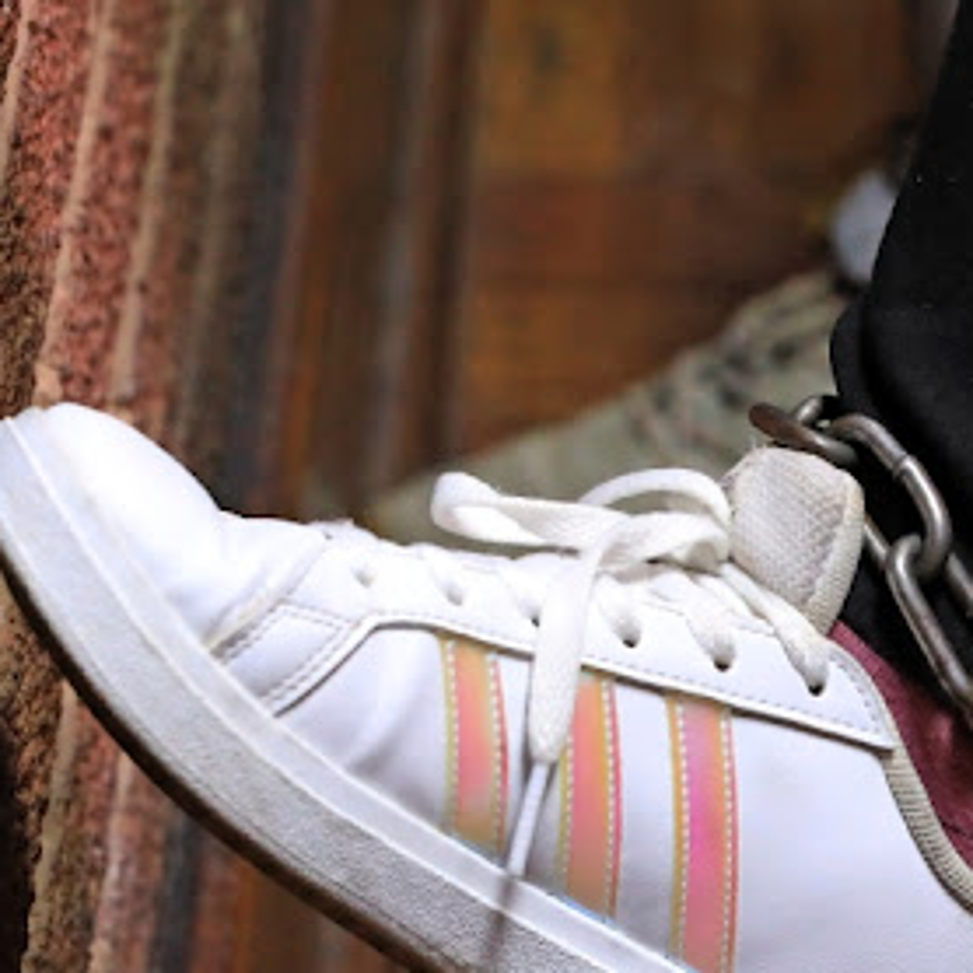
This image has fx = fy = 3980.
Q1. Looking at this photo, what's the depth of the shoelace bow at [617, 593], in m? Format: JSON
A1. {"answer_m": 0.851}

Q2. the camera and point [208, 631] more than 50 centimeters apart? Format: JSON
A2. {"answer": true}

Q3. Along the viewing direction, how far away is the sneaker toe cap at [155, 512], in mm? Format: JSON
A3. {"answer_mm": 797}

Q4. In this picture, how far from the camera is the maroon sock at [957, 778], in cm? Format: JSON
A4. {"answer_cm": 86.3}

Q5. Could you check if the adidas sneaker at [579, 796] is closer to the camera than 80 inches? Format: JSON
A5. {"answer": true}

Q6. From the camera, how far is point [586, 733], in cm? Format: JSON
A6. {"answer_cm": 84.4}

